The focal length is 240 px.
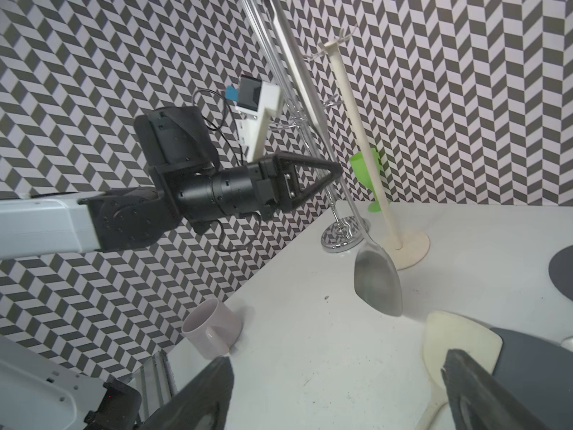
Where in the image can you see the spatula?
(378,283)

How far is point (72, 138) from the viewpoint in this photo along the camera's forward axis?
1.907 ft

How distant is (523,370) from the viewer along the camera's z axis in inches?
8.89

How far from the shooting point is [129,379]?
24.87 inches

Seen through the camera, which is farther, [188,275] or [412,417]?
[188,275]

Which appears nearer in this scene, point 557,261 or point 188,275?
point 557,261

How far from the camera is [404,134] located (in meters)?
0.579

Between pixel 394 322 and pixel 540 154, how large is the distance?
39.2 cm

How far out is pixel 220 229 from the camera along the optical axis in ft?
2.537

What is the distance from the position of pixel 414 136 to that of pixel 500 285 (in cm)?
35.8

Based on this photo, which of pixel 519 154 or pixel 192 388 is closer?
pixel 192 388

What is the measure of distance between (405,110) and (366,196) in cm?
31.1

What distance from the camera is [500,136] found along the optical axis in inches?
16.60

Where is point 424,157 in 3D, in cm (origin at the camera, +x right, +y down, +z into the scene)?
(34.6, -13.3, 56.5)

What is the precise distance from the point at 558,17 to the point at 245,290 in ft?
2.504

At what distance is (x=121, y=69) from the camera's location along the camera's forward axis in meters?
0.607

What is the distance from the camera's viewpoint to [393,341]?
13.94 inches

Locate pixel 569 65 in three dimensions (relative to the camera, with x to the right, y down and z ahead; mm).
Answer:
(423, -210, 315)
